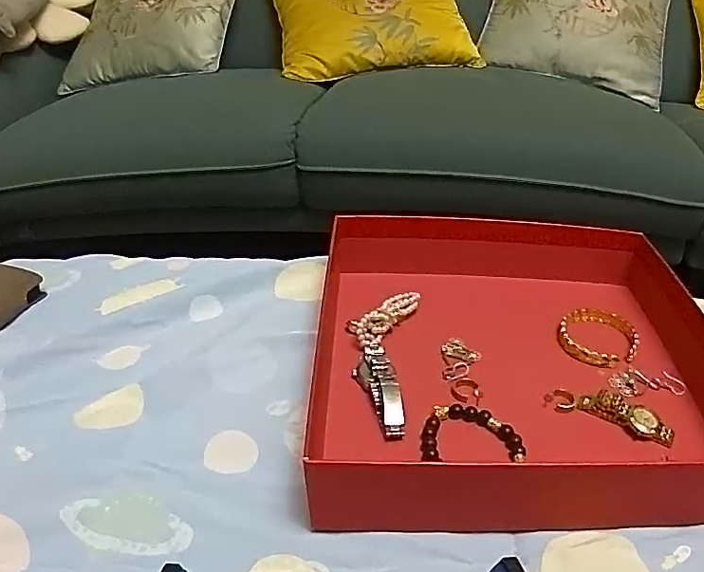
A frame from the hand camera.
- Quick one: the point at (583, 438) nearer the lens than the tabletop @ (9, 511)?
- no
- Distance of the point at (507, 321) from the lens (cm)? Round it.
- 40 cm
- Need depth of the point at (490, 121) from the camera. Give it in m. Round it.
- 0.94 m
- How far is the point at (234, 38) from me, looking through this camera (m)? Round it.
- 1.32 m
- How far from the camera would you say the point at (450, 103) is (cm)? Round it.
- 99 cm
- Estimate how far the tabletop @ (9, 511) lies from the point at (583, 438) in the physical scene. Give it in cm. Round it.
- 32 cm
